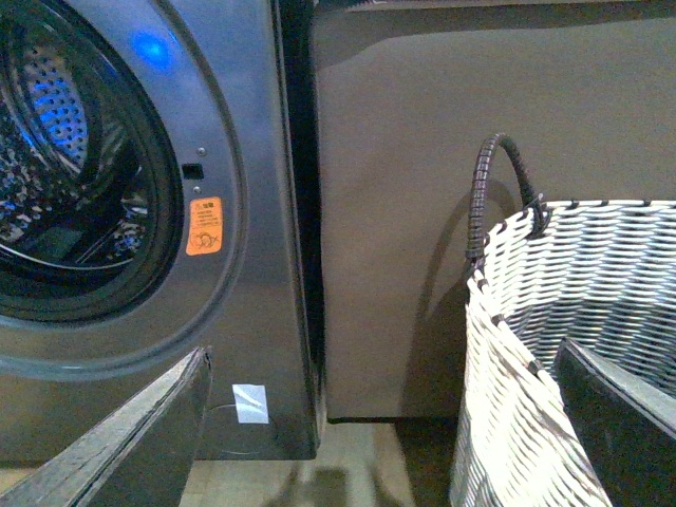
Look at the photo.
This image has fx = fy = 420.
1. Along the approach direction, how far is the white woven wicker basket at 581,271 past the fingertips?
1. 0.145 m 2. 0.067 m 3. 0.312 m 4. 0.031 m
3
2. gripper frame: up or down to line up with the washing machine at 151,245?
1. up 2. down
2
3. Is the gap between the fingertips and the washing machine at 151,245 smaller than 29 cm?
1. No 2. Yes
1
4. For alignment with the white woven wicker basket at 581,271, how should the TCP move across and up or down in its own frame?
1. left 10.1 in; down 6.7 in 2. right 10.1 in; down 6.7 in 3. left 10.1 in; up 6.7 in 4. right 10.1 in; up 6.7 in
2
